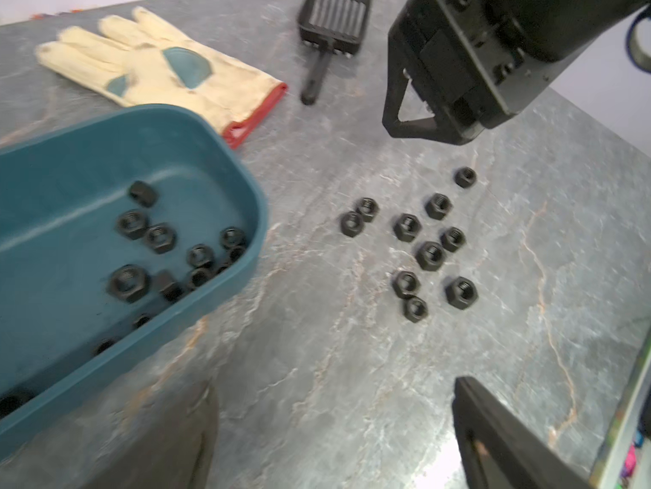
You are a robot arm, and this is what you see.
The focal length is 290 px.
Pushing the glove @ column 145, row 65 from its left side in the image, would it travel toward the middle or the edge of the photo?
the middle
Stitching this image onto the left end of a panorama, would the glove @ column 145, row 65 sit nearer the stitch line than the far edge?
no
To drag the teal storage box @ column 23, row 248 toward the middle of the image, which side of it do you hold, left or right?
right
